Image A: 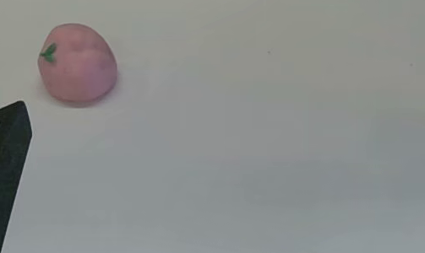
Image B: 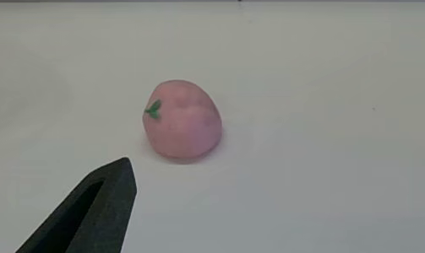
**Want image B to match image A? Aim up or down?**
down

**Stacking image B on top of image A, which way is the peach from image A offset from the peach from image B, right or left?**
left

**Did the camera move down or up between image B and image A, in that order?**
down

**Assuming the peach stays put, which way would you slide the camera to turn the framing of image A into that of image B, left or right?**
left

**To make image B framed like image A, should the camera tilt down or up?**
down

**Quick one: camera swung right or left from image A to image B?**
left

